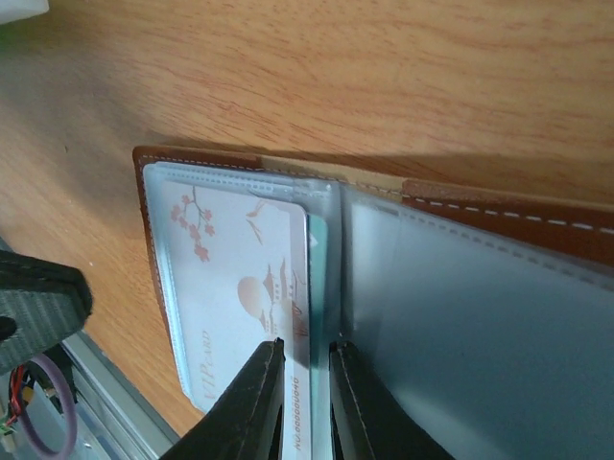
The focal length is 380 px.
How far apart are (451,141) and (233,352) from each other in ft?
0.28

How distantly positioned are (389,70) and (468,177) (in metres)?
0.03

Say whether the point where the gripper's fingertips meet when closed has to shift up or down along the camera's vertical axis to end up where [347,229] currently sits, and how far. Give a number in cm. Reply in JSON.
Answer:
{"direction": "up", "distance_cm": 3.3}

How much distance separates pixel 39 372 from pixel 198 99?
0.31 m

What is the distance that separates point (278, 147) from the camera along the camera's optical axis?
9.7 centimetres

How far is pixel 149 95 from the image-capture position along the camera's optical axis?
0.12 m

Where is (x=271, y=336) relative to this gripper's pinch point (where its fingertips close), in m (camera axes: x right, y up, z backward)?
(-0.009, 0.004, -0.006)

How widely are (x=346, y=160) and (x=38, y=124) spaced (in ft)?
0.61

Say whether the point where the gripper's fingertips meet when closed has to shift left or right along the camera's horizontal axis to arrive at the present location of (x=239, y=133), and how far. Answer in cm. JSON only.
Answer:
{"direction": "left", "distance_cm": 1.9}

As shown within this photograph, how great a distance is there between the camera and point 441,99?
0.07m

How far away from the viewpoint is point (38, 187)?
221mm

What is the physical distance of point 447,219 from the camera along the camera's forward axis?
0.07 m

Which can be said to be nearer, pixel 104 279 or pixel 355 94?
pixel 355 94

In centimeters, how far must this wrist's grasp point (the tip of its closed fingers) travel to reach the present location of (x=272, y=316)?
1.4

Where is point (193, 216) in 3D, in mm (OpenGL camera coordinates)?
(-32, 3, -108)

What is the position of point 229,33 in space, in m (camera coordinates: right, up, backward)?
(-0.019, 0.050, -0.096)

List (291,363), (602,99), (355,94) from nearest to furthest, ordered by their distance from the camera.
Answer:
(602,99) → (355,94) → (291,363)

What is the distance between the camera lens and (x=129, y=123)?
13.8cm

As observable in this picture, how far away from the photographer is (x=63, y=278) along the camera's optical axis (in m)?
0.11

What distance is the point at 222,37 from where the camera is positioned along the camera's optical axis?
0.10 meters

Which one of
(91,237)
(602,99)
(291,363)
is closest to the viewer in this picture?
(602,99)

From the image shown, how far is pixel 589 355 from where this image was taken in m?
0.06

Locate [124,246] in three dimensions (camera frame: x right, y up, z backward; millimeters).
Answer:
(-82, -9, -170)

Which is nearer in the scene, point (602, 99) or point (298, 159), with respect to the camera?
point (602, 99)

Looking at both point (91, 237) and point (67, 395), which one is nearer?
point (91, 237)

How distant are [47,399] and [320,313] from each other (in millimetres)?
358

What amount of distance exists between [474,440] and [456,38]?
0.08 m
